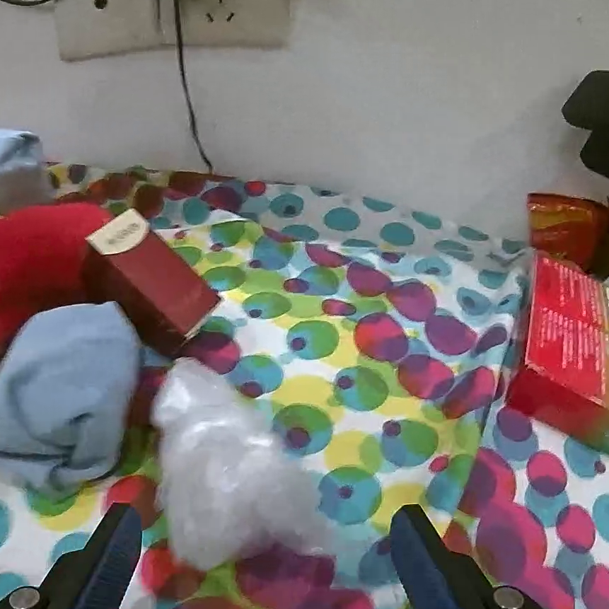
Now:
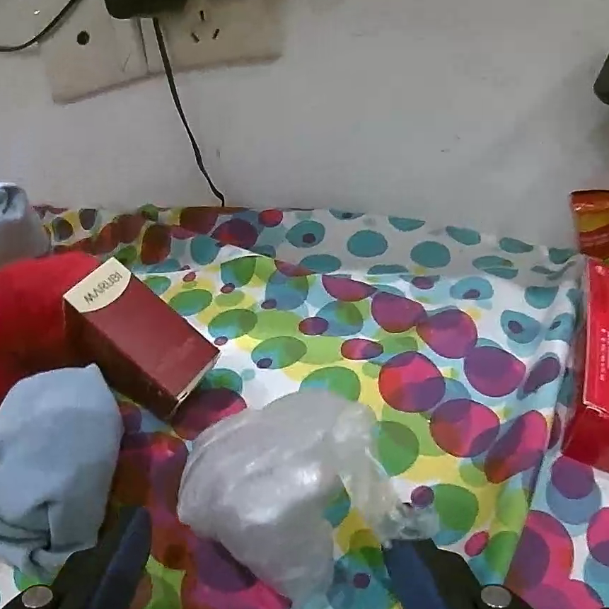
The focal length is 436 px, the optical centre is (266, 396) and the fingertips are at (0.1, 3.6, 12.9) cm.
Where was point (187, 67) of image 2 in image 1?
[198, 44]
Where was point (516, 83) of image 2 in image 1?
[494, 96]
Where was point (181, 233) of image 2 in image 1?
[174, 195]
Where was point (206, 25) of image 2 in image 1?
[223, 7]
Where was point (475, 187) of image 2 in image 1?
[446, 180]
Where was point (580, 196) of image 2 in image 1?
[536, 198]
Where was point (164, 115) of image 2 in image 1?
[168, 85]
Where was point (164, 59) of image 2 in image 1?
[178, 33]
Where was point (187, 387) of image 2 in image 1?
[193, 327]
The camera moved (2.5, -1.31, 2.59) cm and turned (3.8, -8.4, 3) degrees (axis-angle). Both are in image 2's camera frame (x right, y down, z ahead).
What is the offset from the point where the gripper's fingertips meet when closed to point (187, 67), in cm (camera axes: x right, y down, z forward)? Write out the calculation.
In image 1: (198, 44)
Lens distortion: too large to triangulate
Depth ~ 21.0 cm
Right of the camera ~ -4.9 cm
Down from the camera ~ -20.4 cm
From the fingertips = (right, down, depth) - fingertips = (-4.9, -20.4, 21.0) - (0.1, 3.6, 12.9) = (-5.0, -24.0, 8.1) cm
Between the fingers? no
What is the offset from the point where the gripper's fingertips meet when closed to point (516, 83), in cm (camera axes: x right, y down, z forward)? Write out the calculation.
In image 1: (494, 96)
Lens distortion: too large to triangulate
Depth ~ 16.8 cm
Right of the camera ~ 14.2 cm
Down from the camera ~ -17.8 cm
From the fingertips = (right, down, depth) - fingertips = (14.2, -17.8, 16.8) - (0.1, 3.6, 12.9) = (14.1, -21.4, 3.9) cm
Between the fingers? no
